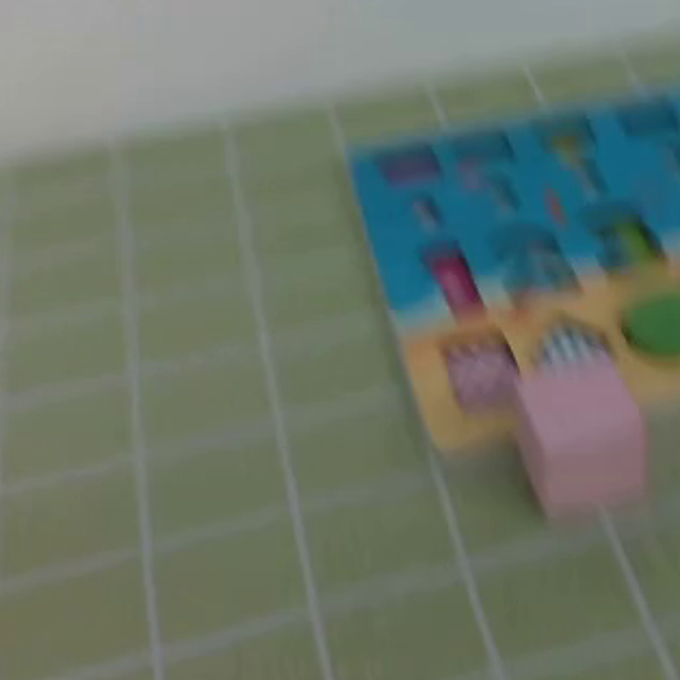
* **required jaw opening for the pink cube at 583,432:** 4.2 cm.
